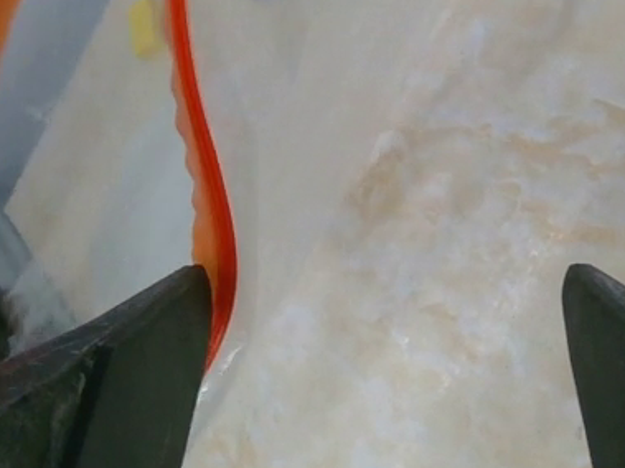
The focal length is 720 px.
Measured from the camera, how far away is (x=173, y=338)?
127mm

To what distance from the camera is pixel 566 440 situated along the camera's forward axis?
297mm

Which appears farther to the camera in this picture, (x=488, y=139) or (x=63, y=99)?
(x=63, y=99)

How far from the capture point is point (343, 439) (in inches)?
14.80

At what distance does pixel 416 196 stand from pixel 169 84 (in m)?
0.251

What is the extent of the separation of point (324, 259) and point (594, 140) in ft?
0.542

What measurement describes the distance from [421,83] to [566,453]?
20.2cm

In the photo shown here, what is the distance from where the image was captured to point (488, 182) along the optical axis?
343 mm

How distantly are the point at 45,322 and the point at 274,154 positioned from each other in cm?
25.5

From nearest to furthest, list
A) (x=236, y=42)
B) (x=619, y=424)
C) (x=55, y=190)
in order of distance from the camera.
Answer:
(x=619, y=424), (x=236, y=42), (x=55, y=190)

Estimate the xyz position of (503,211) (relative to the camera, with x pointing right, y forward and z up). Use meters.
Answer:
(0.092, 0.335, 0.011)

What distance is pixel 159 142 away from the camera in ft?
1.751

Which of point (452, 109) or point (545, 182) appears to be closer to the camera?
point (545, 182)

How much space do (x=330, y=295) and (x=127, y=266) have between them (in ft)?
0.634

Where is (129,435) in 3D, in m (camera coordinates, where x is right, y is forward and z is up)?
(-0.026, 0.108, -0.029)

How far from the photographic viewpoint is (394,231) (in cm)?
37.7

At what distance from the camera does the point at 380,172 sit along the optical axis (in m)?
0.391

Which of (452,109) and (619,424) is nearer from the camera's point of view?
(619,424)

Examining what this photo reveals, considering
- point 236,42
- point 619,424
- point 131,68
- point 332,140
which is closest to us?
point 619,424

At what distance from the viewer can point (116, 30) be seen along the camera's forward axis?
0.606 m

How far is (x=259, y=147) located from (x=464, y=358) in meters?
0.198

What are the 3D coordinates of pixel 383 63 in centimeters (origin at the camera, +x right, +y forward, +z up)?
(4.1, 40.4, 9.8)

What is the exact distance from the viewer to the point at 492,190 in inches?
13.46
